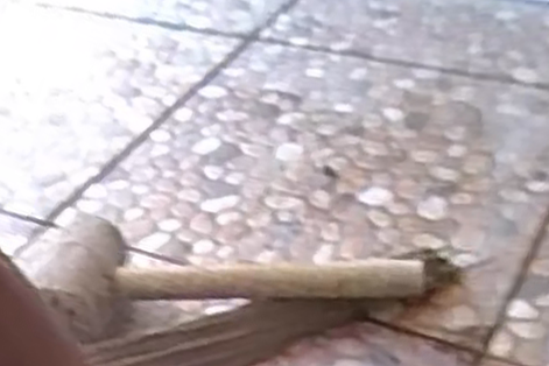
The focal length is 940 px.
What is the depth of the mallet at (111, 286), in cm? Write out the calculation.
Edge pixels: (54, 313), (423, 261)
Real size ≈ 28.6 cm
Apparent size = √((423 − 54)² + (313 − 261)²) = 373 px
Depth = focal length × real size ÷ apparent size = 940 × 28.6 ÷ 373 = 72.1 cm
